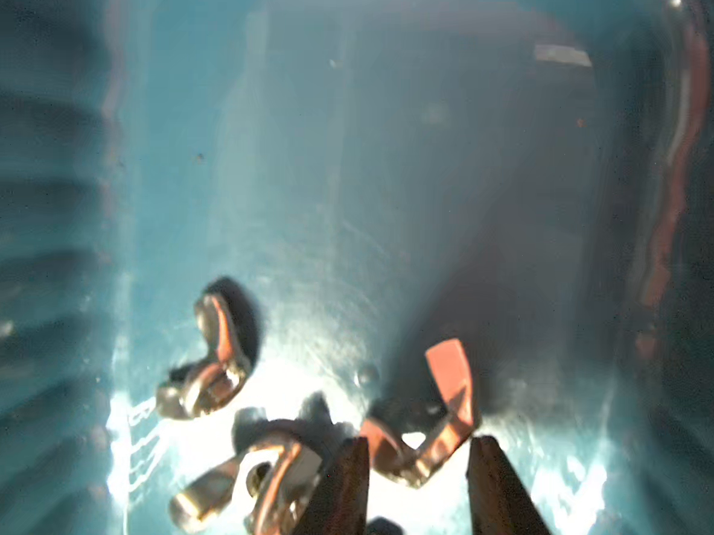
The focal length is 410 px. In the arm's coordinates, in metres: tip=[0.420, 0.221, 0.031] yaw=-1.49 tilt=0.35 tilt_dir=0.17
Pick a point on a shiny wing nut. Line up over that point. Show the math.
Shiny wing nut: at (204, 385)
Going straight down, the gripper lands at: (417, 422)
Offset right in the image ~ -0.055 m
Offset up in the image ~ 0.012 m
Image right, in the arm's axes = (cos(yaw), sin(yaw)) = (cos(-1.49), sin(-1.49)) = (0.081, -0.997)
Image up, in the arm's axes = (-sin(yaw), cos(yaw)) = (0.997, 0.081)
Move = offset right * image right + offset up * image up = -0.055 * (0.081, -0.997) + 0.012 * (0.997, 0.081) = (0.008, 0.056) m
Goal = tip + move = (0.420, 0.221) + (0.008, 0.056) = (0.428, 0.277) m
Distance to move = sqrt(0.008**2 + 0.056**2) = 0.057 m
Lined up before moving (within 0.02 m)? 0.057 >= 0.02, so no
